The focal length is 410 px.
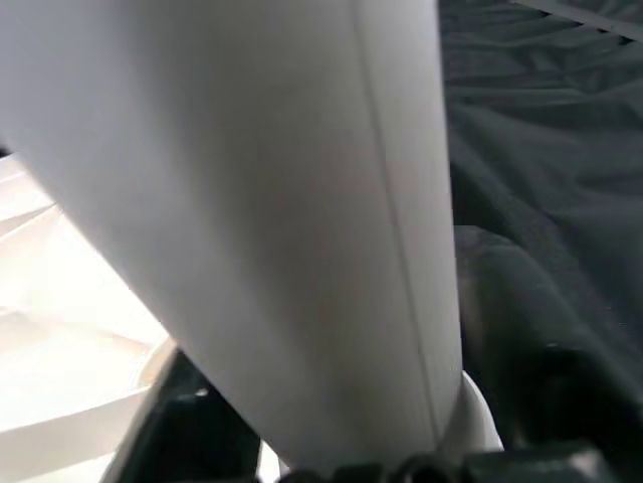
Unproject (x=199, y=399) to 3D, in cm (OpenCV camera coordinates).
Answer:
(-1.9, 2.5, 6.3)

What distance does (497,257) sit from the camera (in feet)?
0.232

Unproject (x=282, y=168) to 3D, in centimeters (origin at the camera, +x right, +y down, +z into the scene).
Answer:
(-0.4, -0.7, 4.4)

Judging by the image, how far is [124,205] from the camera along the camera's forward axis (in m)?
0.049

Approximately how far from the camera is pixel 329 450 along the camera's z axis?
63 millimetres

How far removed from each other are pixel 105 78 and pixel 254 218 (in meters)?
0.020

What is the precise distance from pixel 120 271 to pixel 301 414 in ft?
0.113

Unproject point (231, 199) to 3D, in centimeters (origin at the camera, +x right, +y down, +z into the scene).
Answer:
(-1.0, -0.4, 4.5)

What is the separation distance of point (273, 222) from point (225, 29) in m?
0.020

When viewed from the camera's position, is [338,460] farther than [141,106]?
Yes

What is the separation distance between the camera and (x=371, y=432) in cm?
6.0

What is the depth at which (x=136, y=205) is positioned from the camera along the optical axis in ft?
0.158

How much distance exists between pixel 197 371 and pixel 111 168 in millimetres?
35

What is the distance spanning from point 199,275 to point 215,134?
0.020 meters

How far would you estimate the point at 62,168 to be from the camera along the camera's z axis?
48mm

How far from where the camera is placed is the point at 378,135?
4.6 cm

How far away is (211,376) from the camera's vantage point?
0.211 ft

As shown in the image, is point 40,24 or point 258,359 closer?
point 40,24

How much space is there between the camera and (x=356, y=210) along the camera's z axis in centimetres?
4.8

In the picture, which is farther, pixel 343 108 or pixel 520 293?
pixel 520 293

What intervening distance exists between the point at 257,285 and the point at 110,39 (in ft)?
0.101
